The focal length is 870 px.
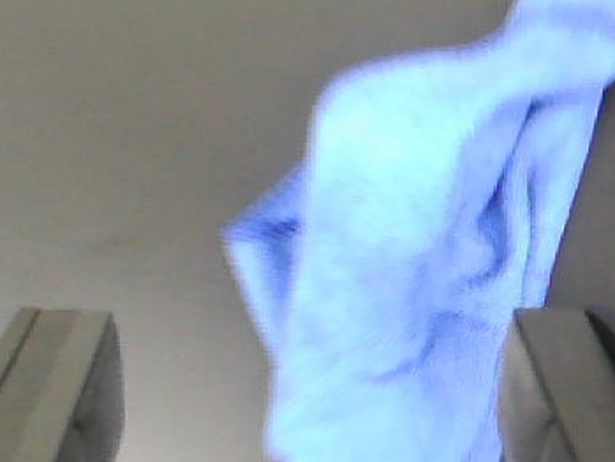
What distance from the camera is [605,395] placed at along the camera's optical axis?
0.10 metres

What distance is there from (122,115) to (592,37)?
0.573 ft

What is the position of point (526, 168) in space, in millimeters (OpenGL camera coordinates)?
(70, 20, -281)

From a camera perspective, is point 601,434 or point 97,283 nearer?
point 601,434

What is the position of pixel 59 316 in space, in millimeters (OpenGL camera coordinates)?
(-30, -10, -108)

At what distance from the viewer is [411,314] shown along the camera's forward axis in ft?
0.87

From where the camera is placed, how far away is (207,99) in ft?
1.09

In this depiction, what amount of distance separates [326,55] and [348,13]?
20 mm

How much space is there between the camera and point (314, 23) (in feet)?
1.11

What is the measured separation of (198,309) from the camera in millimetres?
311

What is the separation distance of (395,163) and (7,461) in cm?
19.8

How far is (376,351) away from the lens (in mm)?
264

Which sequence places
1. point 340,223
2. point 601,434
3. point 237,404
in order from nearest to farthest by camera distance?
point 601,434, point 340,223, point 237,404

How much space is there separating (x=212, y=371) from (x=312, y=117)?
9.9 cm

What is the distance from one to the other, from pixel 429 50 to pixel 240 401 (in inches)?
5.75

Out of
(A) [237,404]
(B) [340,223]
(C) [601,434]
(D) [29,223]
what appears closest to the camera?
(C) [601,434]

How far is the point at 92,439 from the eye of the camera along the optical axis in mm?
101

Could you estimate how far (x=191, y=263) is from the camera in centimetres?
31.6

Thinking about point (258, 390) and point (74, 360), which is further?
point (258, 390)

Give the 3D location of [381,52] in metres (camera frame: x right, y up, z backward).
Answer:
(0.029, 0.069, -0.332)

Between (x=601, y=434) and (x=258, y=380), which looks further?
(x=258, y=380)

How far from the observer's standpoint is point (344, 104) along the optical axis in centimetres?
26.6

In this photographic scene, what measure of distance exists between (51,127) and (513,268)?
182 mm
